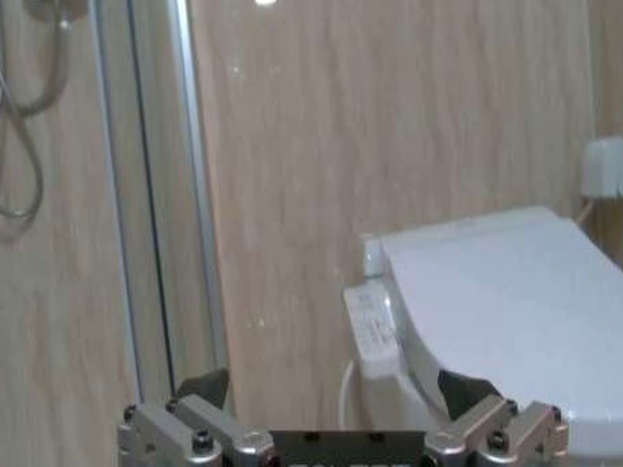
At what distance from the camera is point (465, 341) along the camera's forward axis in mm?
660

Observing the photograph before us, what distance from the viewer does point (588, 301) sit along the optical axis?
68.5 cm

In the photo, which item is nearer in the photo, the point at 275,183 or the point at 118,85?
the point at 118,85

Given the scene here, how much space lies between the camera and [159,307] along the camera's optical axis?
777 mm

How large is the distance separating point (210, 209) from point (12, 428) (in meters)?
0.677

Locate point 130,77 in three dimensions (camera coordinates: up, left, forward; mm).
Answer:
(203, 314, 758)

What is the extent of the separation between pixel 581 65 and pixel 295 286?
3.015ft

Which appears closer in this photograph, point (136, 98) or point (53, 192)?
point (136, 98)

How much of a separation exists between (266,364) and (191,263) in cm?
28.7

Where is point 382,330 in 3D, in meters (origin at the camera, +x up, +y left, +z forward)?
(-0.129, -0.126, 0.778)

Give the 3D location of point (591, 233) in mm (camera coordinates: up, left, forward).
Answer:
(0, -798, 1242)

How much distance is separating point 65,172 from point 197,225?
35.5 cm

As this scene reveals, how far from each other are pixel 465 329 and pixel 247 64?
0.783 meters

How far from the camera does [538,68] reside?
121.3 cm

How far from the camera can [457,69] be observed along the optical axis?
1206mm

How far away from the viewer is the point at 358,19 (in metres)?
1.188

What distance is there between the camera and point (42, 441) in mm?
1147

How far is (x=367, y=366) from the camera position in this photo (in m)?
0.704

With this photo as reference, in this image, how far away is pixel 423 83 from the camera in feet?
3.944

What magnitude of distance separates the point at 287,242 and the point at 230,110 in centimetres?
30.6

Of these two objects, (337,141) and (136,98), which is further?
(337,141)
